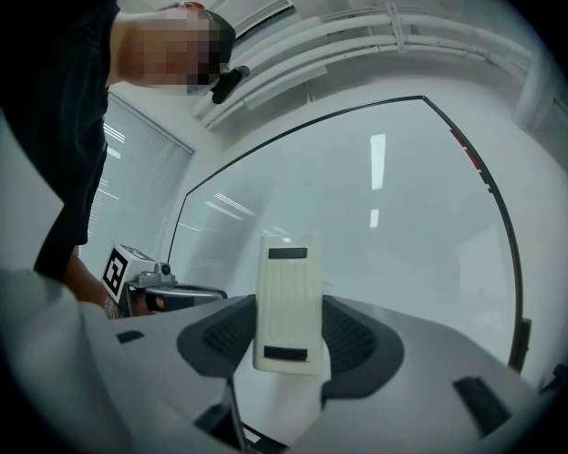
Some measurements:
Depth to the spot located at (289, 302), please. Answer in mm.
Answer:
104
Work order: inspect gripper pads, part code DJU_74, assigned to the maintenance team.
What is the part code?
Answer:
The part code is DJU_74.
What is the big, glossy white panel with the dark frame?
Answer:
It looks like a whiteboard.
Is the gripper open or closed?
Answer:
It is partly open, with its jaws around a pale rectangular object.
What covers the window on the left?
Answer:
Window blinds.
